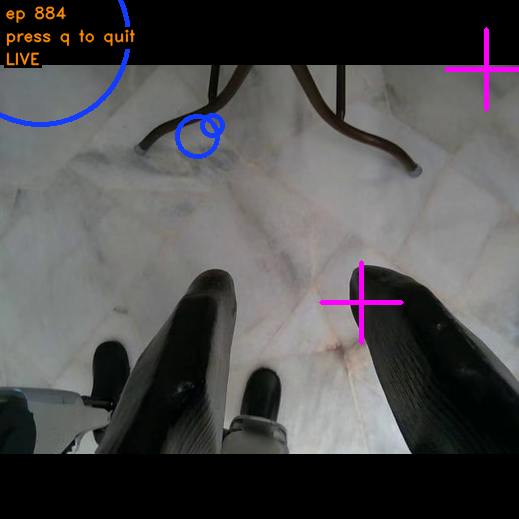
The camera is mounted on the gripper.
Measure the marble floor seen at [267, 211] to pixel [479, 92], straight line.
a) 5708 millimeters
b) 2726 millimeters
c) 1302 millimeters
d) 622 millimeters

d

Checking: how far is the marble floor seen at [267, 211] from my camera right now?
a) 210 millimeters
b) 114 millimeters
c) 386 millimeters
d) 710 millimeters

d

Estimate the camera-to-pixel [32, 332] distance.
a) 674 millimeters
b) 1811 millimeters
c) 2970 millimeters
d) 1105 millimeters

a

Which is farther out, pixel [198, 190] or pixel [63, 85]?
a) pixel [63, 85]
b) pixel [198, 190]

a

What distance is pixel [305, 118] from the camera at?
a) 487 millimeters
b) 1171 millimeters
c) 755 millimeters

c

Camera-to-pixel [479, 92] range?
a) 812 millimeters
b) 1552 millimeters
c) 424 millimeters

a

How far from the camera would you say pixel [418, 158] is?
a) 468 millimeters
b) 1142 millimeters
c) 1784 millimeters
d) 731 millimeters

d

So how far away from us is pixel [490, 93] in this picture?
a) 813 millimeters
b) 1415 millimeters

a

